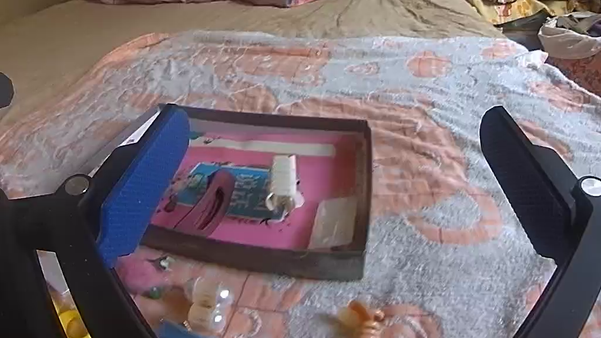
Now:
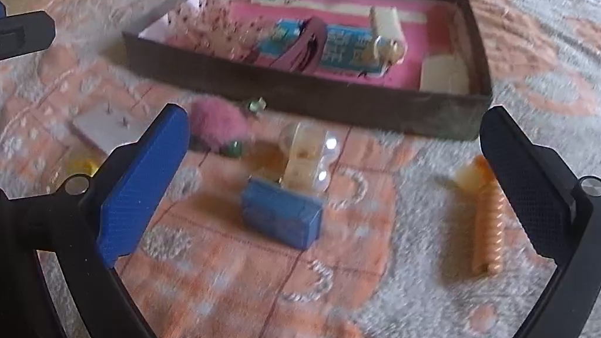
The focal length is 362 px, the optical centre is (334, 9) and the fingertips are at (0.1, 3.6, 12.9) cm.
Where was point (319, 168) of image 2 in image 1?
[214, 313]
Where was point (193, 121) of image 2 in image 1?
[119, 274]
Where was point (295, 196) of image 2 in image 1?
[195, 336]
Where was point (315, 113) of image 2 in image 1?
[219, 262]
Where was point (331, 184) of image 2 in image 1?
[230, 321]
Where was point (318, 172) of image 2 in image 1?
[214, 316]
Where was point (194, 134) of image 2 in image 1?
[121, 282]
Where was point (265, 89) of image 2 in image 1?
[176, 242]
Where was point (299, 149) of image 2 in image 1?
[199, 299]
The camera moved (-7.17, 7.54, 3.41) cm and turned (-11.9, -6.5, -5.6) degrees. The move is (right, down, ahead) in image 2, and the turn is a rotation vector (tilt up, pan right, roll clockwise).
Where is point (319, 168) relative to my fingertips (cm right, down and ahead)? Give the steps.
In image 1: (214, 313)
Lens distortion: too large to triangulate
Depth by eye: about 19.2 cm
Right of the camera: about -0.9 cm
Down from the camera: about 9.1 cm
From the fingertips = (right, down, depth) - fingertips = (-0.9, 9.1, 19.2) - (0.1, 3.6, 12.9) = (-1.0, 5.5, 6.3) cm
Is that point where the fingertips would close? no
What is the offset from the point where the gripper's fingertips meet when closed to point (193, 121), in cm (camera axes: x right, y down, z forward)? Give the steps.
In image 1: (119, 274)
Lens distortion: too large to triangulate
Depth by eye: about 20.9 cm
Right of the camera: about -9.0 cm
Down from the camera: about 7.1 cm
From the fingertips = (right, down, depth) - fingertips = (-9.0, 7.1, 20.9) - (0.1, 3.6, 12.9) = (-9.1, 3.5, 8.0) cm
Is that point where the fingertips would close? no
